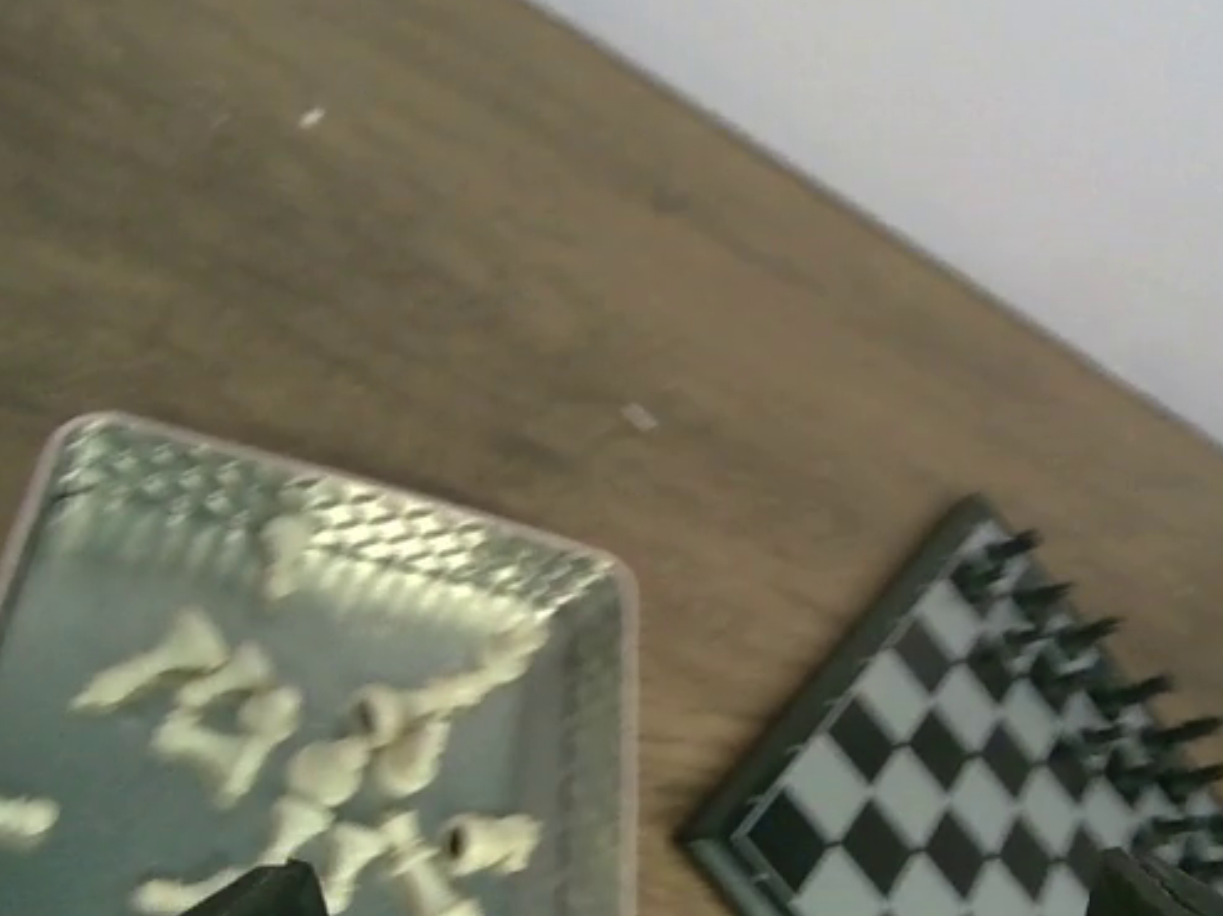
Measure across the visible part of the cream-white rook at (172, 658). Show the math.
Real size ~ 3.6 cm
Endpoints: (102, 712), (213, 629)
Size in the image = sqrt((213 - 102)**2 + (712 - 629)**2) = 139 px
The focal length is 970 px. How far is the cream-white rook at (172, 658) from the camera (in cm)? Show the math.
Depth = focal length * real size / size in the image = 970 * 3.6 / 139 = 25.1 cm
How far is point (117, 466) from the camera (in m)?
0.271
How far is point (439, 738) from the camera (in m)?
0.312
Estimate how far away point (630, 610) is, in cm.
32.5
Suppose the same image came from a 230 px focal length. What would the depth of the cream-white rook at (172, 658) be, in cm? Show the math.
Depth = focal length * real size / size in the image = 230 * 3.6 / 139 = 6.0 cm
